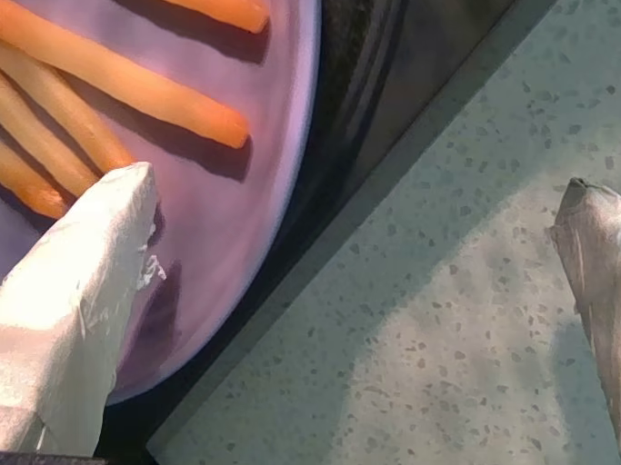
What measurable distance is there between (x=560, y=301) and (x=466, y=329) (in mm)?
29

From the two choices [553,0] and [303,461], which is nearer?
[553,0]

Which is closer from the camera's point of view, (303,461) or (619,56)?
(619,56)

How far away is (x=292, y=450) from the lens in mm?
220

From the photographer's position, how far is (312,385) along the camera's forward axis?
8.27 inches

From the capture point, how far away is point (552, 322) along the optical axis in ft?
0.56

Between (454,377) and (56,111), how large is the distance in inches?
5.76

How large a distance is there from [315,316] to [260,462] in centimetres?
6.8

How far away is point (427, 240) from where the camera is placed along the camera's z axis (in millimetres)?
181

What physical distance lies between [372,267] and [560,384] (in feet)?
0.21

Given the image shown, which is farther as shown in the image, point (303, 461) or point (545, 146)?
point (303, 461)

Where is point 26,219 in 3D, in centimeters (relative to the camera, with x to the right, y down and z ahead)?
(-9.0, -0.4, 18.2)

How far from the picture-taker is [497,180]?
168 mm

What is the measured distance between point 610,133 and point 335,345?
10.8 cm

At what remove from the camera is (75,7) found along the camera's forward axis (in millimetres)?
171

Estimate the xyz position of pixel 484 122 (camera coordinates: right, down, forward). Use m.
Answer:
(0.049, -0.031, 0.166)

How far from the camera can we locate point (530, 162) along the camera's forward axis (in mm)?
163

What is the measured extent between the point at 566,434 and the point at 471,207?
0.07 m

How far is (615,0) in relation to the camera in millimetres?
145

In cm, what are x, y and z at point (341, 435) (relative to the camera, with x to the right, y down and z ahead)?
(1.1, 7.2, 20.9)

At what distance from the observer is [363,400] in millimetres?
202
